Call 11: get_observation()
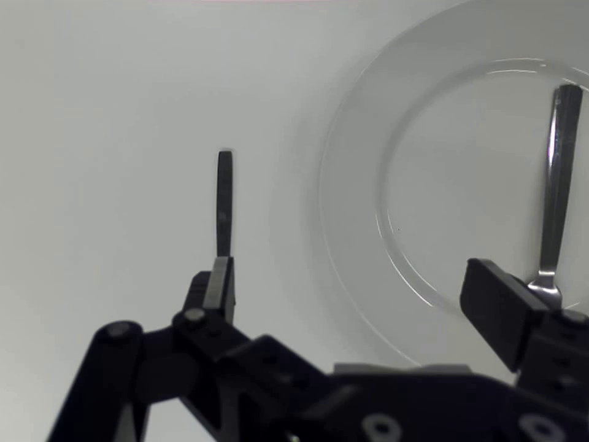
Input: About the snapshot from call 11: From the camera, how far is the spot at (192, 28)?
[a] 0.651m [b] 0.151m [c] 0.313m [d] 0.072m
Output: c
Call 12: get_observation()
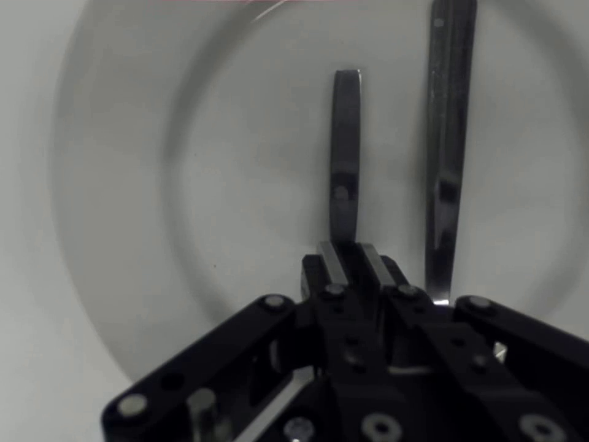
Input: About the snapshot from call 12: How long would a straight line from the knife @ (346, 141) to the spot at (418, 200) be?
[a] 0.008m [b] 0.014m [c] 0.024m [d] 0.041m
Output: d
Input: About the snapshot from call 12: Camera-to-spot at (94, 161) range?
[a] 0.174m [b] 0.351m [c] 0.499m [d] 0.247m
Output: a
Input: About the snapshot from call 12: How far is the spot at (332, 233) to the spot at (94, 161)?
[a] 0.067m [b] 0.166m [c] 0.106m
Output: c
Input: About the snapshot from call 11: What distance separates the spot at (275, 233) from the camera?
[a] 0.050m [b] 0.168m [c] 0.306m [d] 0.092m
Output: c
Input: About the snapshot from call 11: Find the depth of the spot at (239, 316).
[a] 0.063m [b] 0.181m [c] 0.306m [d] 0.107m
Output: c
